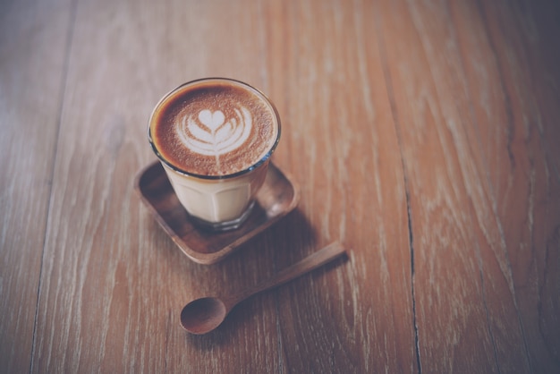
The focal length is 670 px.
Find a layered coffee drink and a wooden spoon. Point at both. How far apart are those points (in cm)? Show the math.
Layered coffee drink: pixel (215, 147), depth ≈ 44.6 cm
Wooden spoon: pixel (222, 306), depth ≈ 45.6 cm
Offset across the image ≈ 10.8 cm
Depth offset = 45.6 - 44.6 = 1.0 cm
Straight-line distance = √(offset across the image² + depth offset²) = √(10.8² + 1.0²) = 10.8 cm
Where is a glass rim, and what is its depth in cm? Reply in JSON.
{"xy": [224, 175], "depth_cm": 42.0}
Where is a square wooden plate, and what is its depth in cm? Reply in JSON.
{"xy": [204, 240], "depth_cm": 47.8}
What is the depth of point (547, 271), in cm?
48.5
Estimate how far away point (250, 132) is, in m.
0.45
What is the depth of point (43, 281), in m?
0.47
